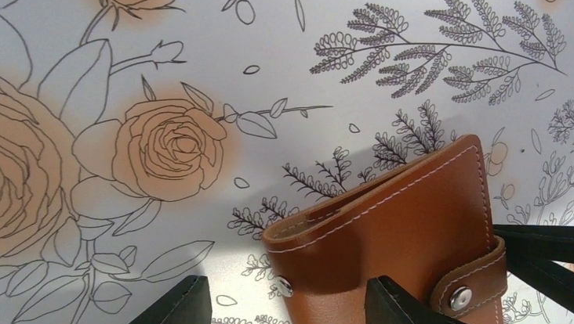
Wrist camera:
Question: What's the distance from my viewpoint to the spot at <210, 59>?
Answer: 8.2 cm

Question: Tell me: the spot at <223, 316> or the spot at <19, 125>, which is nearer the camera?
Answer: the spot at <19, 125>

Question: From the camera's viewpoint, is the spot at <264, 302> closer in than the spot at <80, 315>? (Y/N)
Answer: N

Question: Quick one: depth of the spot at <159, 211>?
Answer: 8.6 cm

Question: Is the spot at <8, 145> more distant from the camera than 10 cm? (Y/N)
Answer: N

